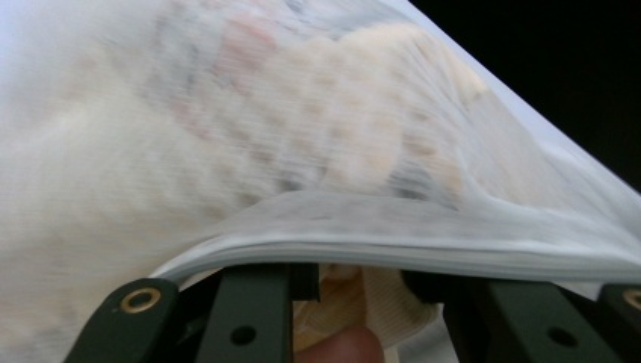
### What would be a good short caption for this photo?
Gripper at a translucent white bag

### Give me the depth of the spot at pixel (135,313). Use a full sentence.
The spot at pixel (135,313) has a depth from the camera of 2.2 in.

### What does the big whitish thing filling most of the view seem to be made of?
It seems to be made of a thin, see-through mesh or plastic-like material.

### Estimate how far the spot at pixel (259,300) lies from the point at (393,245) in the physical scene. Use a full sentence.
The actual distance between the point at (393,245) and the spot at pixel (259,300) is close to 1.1 in.

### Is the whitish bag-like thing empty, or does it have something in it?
It looks like it has something in it, as pale and coloured shapes show through the material.

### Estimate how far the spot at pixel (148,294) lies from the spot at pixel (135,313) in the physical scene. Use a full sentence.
The estimated distance from the spot at pixel (148,294) to the spot at pixel (135,313) is 0.2 in.

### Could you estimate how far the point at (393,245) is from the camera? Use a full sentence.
The point at (393,245) sits 2.6 in from the camera.

